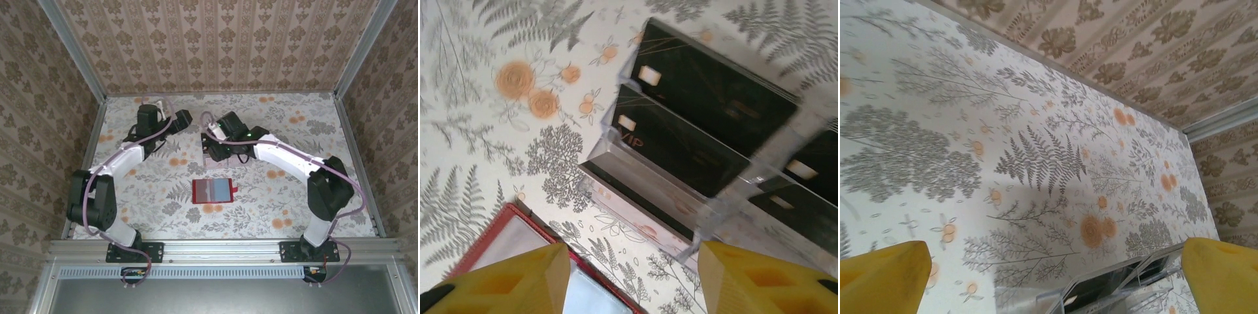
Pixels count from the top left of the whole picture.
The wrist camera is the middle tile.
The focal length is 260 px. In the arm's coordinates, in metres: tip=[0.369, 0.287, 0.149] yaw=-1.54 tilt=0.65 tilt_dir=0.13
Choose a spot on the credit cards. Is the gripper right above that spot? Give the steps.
Credit cards: pixel (710, 90)
Where the gripper would land: (643, 229)
Gap right in the image: about 0.040 m
Gap up in the image: about 0.077 m
Image right, in the arm's axes = (cos(yaw), sin(yaw)) = (cos(-1.54), sin(-1.54)) = (0.031, -1.000)
Image up, in the arm's axes = (-sin(yaw), cos(yaw)) = (1.000, 0.031)
Move = gap right * image right + gap up * image up = 0.040 * (0.031, -1.000) + 0.077 * (1.000, 0.031) = (0.078, -0.038) m
Goal = tip + move = (0.369, 0.287) + (0.078, -0.038) = (0.447, 0.249) m
Distance to move = sqrt(0.078^2 + (-0.038)^2) = 0.087 m
Lined up (within 0.02 m)? 0.087 >= 0.02, so no
